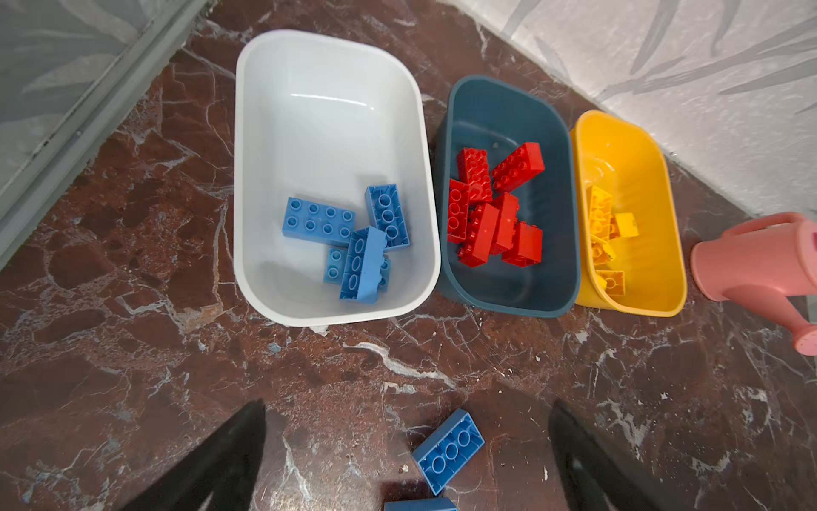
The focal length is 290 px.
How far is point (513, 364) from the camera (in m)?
0.33
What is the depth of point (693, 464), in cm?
38.8
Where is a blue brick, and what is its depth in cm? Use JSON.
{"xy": [455, 442], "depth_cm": 27.2}
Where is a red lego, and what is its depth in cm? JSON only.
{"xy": [520, 167], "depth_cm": 32.5}
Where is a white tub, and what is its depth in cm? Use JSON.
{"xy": [330, 126], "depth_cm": 31.6}
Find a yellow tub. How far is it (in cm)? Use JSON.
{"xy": [619, 158], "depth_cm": 43.6}
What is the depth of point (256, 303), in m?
0.20
